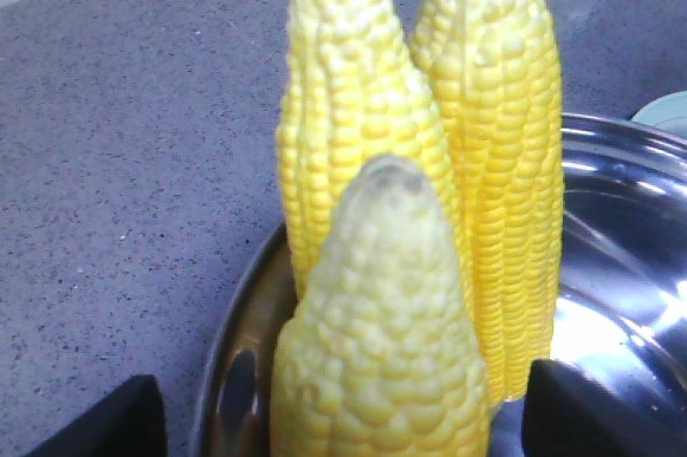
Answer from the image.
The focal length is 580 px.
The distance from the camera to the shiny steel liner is 0.26 m.
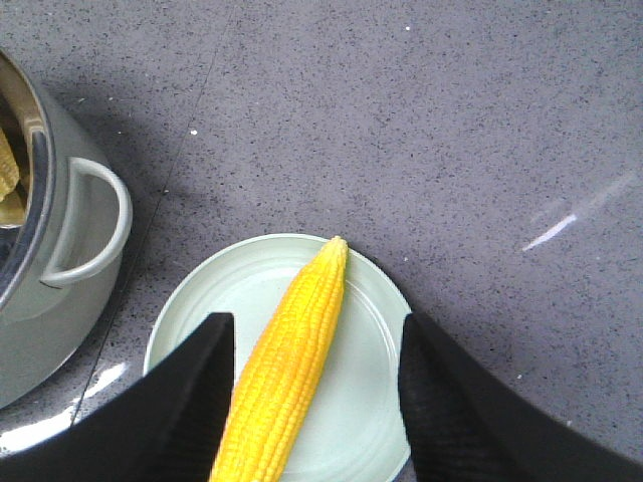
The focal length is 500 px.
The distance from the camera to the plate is 0.35 m.
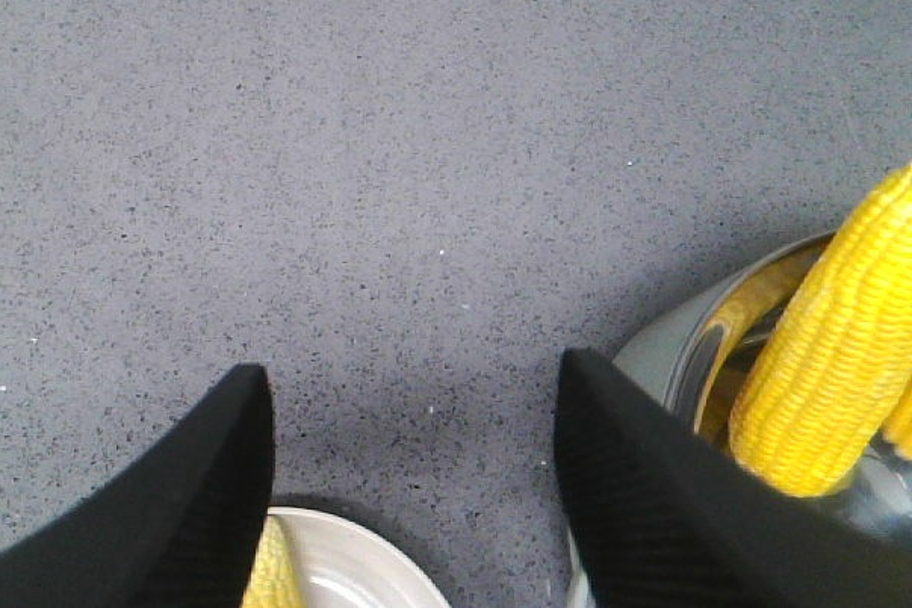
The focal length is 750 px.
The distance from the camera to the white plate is 0.36 m.
